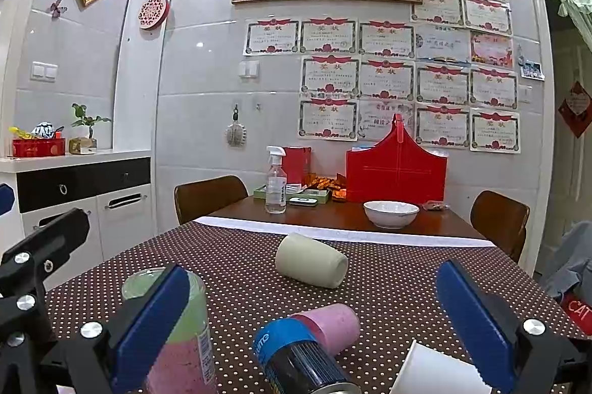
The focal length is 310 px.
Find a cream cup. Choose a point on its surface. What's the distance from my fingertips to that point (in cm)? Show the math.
Where the fingertips would meet: pixel (315, 261), depth ≈ 12.9 cm
Cream cup: pixel (311, 260), depth ≈ 48.9 cm
Ahead = object depth - fingertip depth = 48.9 - 12.9 = 36.0 cm
Right of the fingertips ≈ -0.4 cm
Down from the fingertips ≈ 9.9 cm
Total distance = sqrt(ahead^2 + right^2 + down^2) = sqrt(36.0^2 + (-0.4)^2 + 9.9^2) = 37.3 cm
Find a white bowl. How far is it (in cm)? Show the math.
Pixel: (392, 214)
Edges: (365, 214), (416, 216)
Size in pixels = sqrt((416 - 365)^2 + (216 - 214)^2) = 51 px
Real size ≈ 14.8 cm
Distance from the camera = focal length * real size / size in pixels = 310 * 14.8 / 51 = 90.0 cm
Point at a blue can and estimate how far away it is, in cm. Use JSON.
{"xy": [306, 374], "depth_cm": 21.3}
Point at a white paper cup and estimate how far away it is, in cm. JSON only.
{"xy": [437, 382], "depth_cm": 20.5}
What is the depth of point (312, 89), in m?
1.437
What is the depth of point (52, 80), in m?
1.097
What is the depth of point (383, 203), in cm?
98.7
